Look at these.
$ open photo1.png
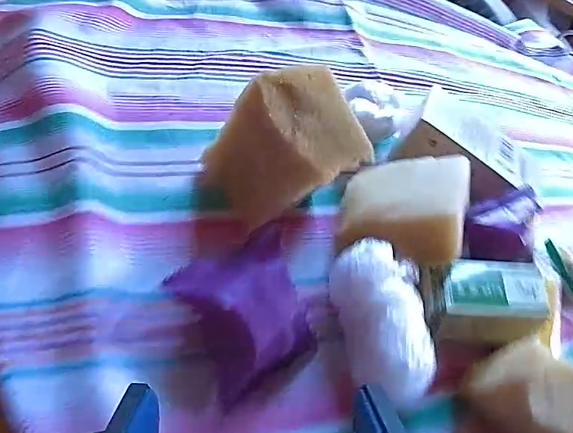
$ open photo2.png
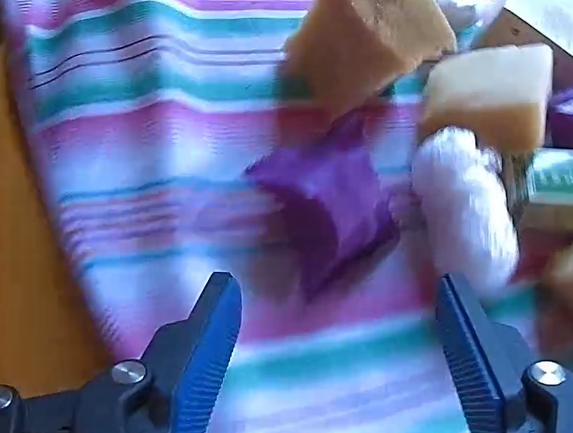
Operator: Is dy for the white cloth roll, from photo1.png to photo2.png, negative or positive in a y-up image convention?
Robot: Positive.
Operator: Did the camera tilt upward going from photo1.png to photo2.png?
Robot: No.
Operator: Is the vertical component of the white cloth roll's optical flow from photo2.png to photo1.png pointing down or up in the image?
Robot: Down.
